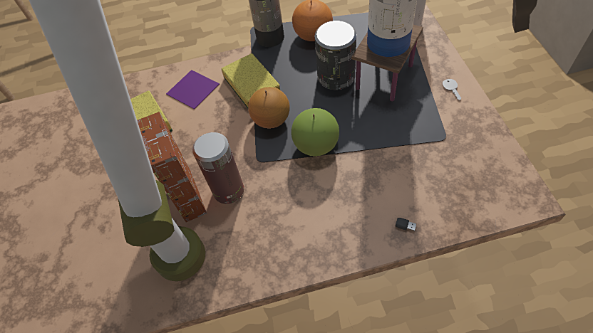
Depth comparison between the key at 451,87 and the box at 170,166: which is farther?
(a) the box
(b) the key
b
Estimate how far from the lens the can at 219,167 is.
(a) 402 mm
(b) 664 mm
b
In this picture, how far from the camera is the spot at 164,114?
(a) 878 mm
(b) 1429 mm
a
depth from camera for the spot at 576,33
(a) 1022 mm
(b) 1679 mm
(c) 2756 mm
b
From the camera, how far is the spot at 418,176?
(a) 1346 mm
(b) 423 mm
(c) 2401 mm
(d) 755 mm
d
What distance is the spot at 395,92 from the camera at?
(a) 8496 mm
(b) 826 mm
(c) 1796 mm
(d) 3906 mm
b
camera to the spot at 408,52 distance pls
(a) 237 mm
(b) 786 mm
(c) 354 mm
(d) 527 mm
b
